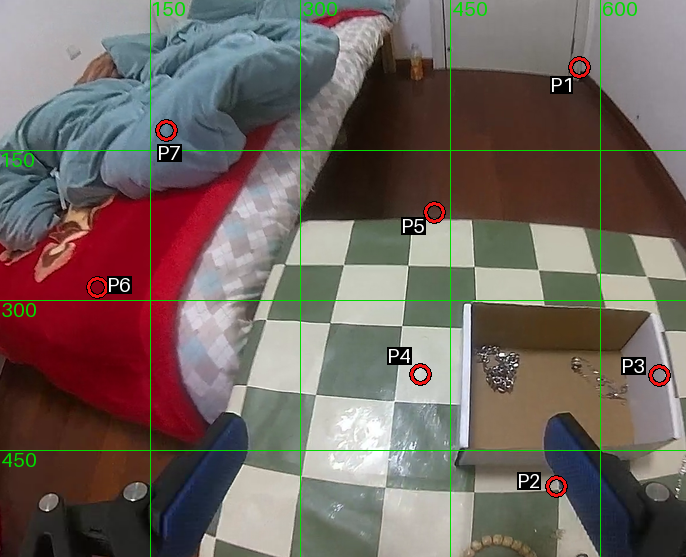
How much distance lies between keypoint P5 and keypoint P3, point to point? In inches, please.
37.1 in.
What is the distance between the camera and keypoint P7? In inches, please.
17.6 in.
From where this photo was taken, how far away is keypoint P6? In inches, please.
17.1 in.
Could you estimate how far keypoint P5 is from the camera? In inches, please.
43.3 in.
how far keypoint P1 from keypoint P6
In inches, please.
98.9 in.
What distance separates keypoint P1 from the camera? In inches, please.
62.7 in.
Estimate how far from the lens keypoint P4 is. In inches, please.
12.7 in.
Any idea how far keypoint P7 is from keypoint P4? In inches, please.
18.4 in.
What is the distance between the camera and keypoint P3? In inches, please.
8.0 in.
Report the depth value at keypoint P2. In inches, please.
8.9 in.
